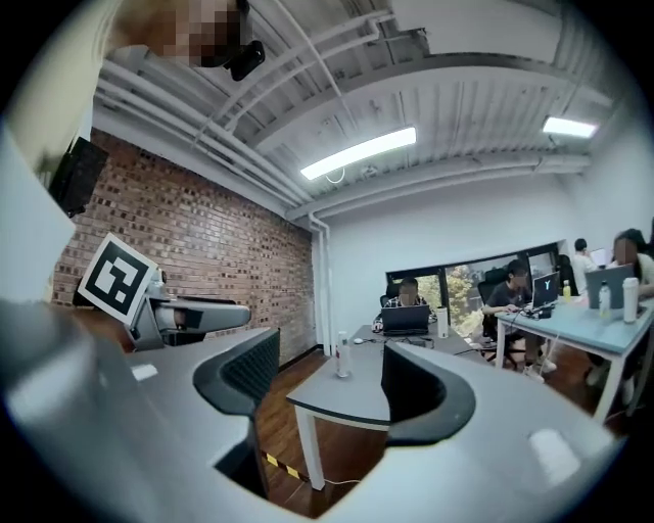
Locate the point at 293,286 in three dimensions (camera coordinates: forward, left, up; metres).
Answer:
(2.368, 0.569, -0.508)

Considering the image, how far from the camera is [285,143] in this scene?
1.626m

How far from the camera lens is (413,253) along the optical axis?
2.260 meters

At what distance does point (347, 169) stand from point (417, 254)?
1729mm

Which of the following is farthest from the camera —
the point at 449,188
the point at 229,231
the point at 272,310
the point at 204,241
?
the point at 449,188

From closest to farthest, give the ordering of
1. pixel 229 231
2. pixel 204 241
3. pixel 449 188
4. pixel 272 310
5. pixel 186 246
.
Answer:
1. pixel 186 246
2. pixel 204 241
3. pixel 229 231
4. pixel 272 310
5. pixel 449 188

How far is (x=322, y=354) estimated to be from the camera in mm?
2327

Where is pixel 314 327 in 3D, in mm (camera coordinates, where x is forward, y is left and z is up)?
(2655, 284, -1341)

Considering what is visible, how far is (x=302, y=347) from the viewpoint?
7.411ft

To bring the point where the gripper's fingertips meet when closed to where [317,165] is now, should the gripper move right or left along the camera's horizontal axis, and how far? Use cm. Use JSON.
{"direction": "left", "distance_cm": 11.6}

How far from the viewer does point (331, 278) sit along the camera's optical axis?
2.499 metres

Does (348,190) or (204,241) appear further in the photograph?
(348,190)

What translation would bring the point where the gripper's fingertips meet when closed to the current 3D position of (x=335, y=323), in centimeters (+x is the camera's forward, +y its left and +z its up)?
(241.5, -11.0, -113.9)

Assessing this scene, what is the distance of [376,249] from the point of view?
2.515 meters

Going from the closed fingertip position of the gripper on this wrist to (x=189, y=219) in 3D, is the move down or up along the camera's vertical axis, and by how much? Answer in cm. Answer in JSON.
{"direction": "up", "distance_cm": 38.1}

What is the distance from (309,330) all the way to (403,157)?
125.35 inches

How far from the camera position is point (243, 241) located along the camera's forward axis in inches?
65.62

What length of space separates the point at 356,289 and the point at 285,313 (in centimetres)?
120.4

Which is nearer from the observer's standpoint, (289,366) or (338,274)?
(289,366)

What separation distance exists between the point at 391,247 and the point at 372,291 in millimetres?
789

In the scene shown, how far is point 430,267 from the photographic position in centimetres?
212.6

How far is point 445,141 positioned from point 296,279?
3.063 m

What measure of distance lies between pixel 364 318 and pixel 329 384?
2.043 metres

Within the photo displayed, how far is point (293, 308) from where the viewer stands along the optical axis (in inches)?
89.26

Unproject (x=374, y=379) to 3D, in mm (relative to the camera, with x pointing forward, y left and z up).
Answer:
(521, -186, -520)

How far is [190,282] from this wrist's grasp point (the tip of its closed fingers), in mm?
1556

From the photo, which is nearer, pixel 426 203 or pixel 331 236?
pixel 426 203
